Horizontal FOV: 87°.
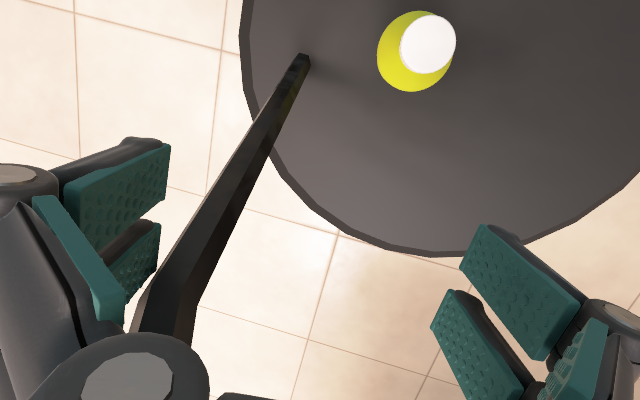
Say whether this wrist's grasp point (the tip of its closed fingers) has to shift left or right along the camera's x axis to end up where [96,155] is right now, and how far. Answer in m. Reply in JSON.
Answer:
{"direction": "left", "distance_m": 0.056}

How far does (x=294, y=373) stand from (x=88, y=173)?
0.988 meters

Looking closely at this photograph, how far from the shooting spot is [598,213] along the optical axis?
2.172ft

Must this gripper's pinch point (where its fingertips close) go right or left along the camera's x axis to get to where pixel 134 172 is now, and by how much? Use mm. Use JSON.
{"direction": "left", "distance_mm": 48}

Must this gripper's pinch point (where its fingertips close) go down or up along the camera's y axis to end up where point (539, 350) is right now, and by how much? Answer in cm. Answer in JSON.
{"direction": "down", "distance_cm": 2.2}

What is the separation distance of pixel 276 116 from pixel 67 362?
207 mm

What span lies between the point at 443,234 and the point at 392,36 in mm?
240

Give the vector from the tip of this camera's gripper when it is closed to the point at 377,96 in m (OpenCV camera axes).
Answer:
(0.061, -0.125, 0.222)

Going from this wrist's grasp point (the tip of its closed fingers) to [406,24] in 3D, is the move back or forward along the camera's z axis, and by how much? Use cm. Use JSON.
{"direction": "forward", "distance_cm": 9.2}

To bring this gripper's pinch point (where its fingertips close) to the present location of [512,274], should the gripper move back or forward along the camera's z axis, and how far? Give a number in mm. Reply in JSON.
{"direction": "back", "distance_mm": 25}

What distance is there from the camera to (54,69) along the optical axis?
0.738 m

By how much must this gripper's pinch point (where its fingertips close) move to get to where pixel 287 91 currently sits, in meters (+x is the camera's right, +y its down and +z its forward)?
(-0.024, -0.102, 0.135)

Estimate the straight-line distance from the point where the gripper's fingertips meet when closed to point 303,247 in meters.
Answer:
0.673

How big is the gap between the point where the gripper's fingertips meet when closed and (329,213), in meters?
0.278

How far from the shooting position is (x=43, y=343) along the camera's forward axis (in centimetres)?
4.2

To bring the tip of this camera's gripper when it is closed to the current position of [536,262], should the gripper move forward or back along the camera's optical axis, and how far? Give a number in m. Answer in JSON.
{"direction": "back", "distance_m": 0.027}

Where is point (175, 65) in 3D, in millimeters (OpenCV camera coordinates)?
(-297, -276, 693)

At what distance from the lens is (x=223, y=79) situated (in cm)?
68.8

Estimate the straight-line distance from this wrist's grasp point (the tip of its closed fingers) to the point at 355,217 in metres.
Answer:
0.276

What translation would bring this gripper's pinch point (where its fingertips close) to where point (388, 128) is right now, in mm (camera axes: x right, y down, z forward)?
(74, -93, 231)
